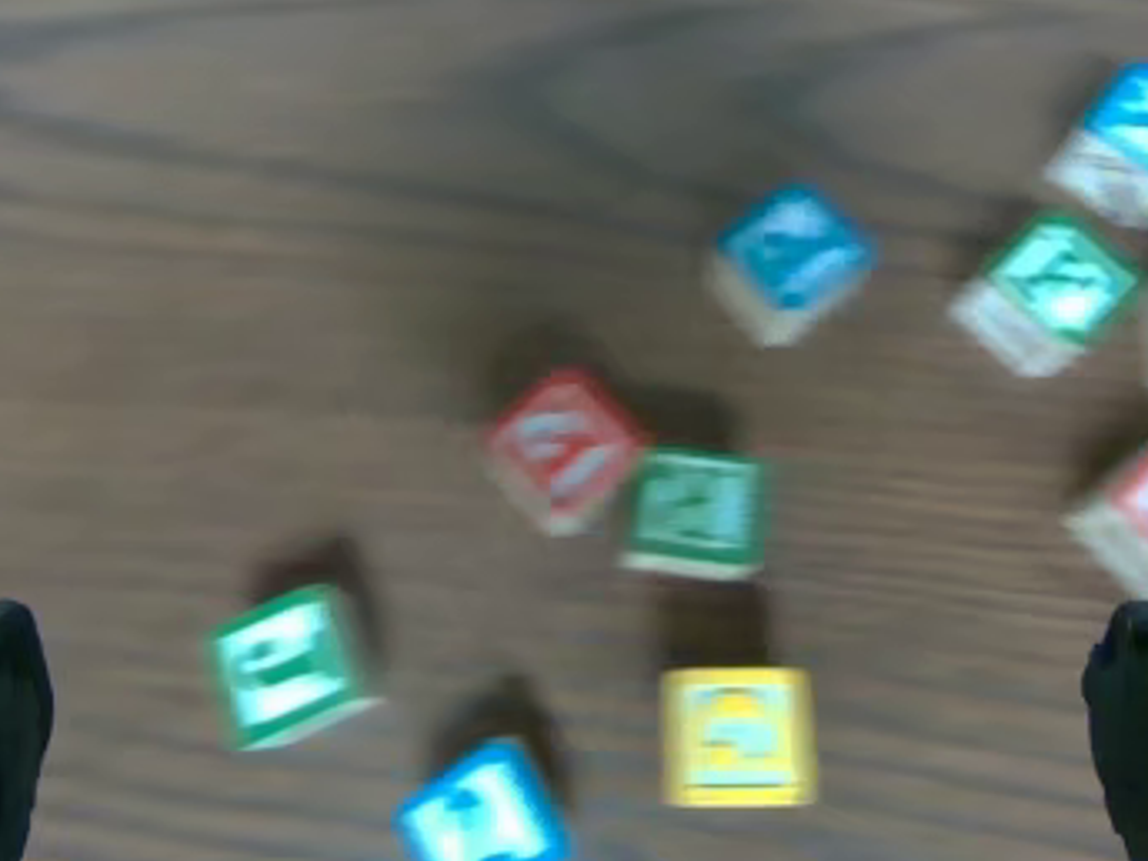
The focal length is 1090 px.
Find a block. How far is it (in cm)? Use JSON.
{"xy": [739, 755], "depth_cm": 25.2}
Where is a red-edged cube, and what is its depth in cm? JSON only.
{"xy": [568, 445], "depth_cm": 28.1}
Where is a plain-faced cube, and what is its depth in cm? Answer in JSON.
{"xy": [792, 261], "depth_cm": 29.7}
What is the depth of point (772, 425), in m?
0.311
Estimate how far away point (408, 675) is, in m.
0.291
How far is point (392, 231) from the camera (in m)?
0.339
